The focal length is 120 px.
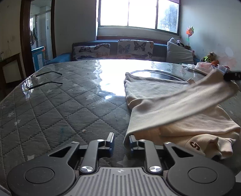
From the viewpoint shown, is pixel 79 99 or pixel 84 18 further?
pixel 84 18

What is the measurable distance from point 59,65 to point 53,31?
67.50 inches

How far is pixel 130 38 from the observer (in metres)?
2.103

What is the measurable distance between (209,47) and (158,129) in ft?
7.704

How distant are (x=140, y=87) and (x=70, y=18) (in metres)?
2.061

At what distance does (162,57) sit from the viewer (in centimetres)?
193.5

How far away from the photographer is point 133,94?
287 mm

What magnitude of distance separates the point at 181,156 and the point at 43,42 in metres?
4.351

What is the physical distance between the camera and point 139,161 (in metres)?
0.144

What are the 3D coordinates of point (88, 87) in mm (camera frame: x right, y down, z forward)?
(-95, -32, 335)

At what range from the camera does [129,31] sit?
2308 millimetres

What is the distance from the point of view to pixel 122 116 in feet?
0.752

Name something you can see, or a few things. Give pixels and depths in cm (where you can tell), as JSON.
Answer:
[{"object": "grey quilted table", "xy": [57, 109], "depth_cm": 23.7}, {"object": "cream garment", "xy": [176, 109]}, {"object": "sleeve", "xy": [199, 97]}]

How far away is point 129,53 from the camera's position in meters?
1.784

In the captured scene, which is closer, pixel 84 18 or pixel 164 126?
pixel 164 126

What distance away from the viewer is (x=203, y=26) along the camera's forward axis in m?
1.567

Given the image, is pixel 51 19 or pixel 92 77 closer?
pixel 92 77

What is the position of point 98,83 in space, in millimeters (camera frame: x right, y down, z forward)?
(-67, -46, 358)
